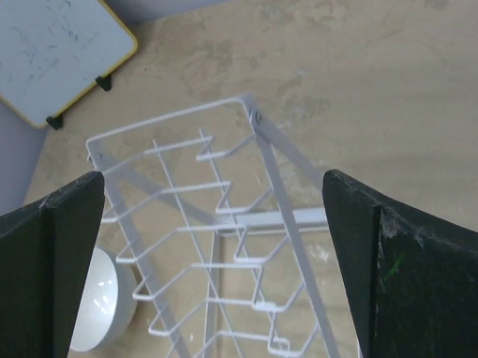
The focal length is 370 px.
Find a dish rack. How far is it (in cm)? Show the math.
Pixel: (224, 222)
Edge pixels: (191, 108), (243, 339)
Size in pixels = sqrt((243 - 191)^2 + (339 - 108)^2) = 237 px
True size: about 30.7 cm
Distance from the camera = focal length * true size / size in pixels = 370 * 30.7 / 237 = 47.9 cm
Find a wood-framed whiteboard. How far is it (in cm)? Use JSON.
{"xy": [47, 37], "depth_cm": 64.7}
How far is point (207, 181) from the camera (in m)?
0.48
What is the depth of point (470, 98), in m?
0.34
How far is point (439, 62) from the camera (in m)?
0.36
